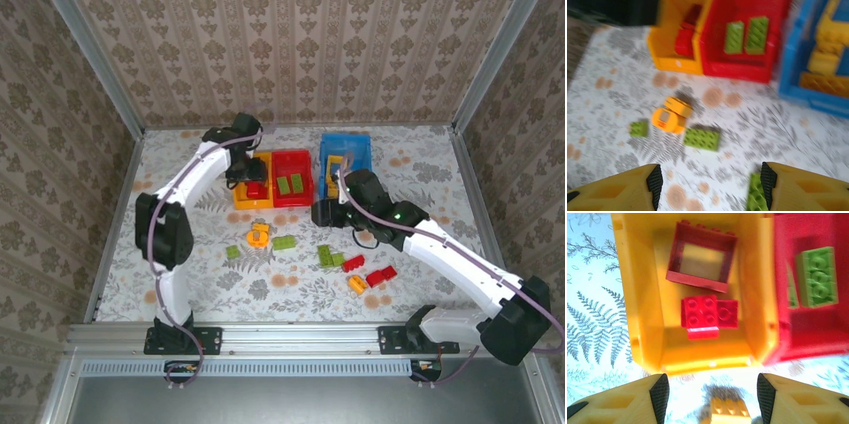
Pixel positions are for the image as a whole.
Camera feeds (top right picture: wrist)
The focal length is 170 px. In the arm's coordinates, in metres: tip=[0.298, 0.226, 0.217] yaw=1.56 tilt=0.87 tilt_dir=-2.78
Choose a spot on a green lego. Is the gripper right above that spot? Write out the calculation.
Green lego: at (702, 138)
Spot straight below the gripper: (762, 168)
Error right in the image ≈ -0.092 m
Error up in the image ≈ 0.051 m
Image right, in the arm's axes = (cos(yaw), sin(yaw)) = (cos(1.56), sin(1.56)) = (0.011, 1.000)
Image up, in the arm's axes = (-sin(yaw), cos(yaw)) = (-1.000, 0.011)
Move = error right × image right + error up × image up = -0.092 × (0.011, 1.000) + 0.051 × (-1.000, 0.011) = (-0.052, -0.091) m
Target = tip + move = (0.298, 0.226) + (-0.052, -0.091) = (0.246, 0.135) m
Length of the move = √((-0.052)² + (-0.091)²) = 0.105 m
Lined up (within 0.02 m)? 0.105 ≥ 0.02, so no
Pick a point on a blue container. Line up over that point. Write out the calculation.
Blue container: at (796, 88)
Spot straight below the gripper: (762, 168)
Error right in the image ≈ 0.063 m
Error up in the image ≈ 0.097 m
Image right, in the arm's axes = (cos(yaw), sin(yaw)) = (cos(1.56), sin(1.56)) = (0.011, 1.000)
Image up, in the arm's axes = (-sin(yaw), cos(yaw)) = (-1.000, 0.011)
Move = error right × image right + error up × image up = 0.063 × (0.011, 1.000) + 0.097 × (-1.000, 0.011) = (-0.096, 0.064) m
Target = tip + move = (0.298, 0.226) + (-0.096, 0.064) = (0.202, 0.290) m
Length of the move = √((-0.096)² + 0.064²) = 0.115 m
Lined up before moving (within 0.02 m)? 0.115 ≥ 0.02, so no
